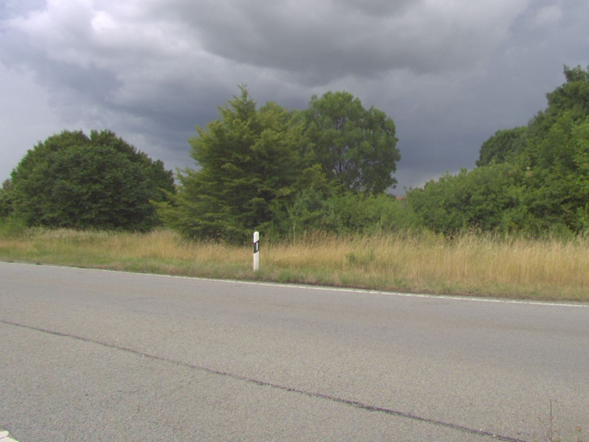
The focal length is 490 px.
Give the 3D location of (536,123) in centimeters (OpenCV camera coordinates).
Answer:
(1649, -641, 3161)

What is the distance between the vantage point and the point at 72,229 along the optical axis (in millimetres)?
32788

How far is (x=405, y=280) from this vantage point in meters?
10.7

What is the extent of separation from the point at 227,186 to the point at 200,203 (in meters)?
1.86

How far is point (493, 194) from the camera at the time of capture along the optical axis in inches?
815

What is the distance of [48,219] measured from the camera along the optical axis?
1248 inches

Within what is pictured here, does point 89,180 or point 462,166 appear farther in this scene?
point 89,180

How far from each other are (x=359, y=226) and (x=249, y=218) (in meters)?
4.63

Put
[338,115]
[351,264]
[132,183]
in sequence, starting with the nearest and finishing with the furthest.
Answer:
[351,264] → [338,115] → [132,183]

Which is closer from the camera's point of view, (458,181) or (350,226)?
(350,226)

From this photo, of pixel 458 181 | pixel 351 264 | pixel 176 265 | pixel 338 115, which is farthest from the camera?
pixel 338 115

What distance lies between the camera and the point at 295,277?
418 inches

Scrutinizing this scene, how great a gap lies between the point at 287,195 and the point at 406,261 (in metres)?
7.15

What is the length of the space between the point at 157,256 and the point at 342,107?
1424cm

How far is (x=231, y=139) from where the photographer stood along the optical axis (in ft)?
69.1

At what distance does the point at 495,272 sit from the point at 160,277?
310 inches

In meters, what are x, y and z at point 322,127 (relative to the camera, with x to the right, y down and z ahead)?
(1.68, -5.42, 29.03)

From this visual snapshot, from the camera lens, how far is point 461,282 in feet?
35.1

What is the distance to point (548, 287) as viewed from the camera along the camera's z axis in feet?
32.7

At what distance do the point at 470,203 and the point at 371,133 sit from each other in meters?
6.96

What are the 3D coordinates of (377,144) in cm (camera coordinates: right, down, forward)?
(437, -389, 2536)

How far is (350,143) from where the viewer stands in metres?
25.3

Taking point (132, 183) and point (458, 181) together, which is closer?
point (458, 181)
